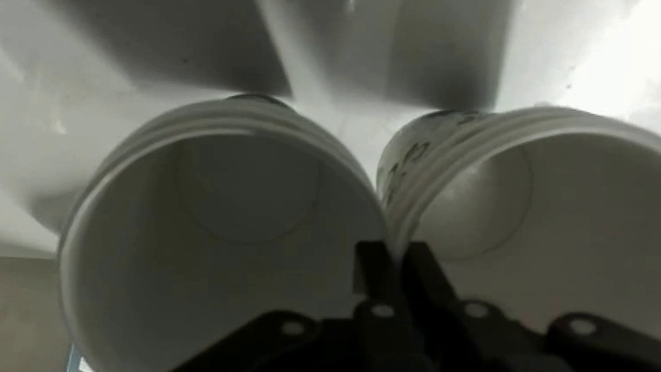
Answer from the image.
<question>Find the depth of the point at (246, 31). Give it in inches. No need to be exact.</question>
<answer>9</answer>
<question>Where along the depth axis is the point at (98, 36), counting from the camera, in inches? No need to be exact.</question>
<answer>10</answer>
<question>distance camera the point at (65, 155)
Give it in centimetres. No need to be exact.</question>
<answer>34</answer>
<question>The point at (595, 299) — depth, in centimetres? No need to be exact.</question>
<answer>21</answer>
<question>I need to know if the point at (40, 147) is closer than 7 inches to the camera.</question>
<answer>no</answer>
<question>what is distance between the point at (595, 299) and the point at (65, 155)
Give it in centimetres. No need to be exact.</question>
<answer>26</answer>
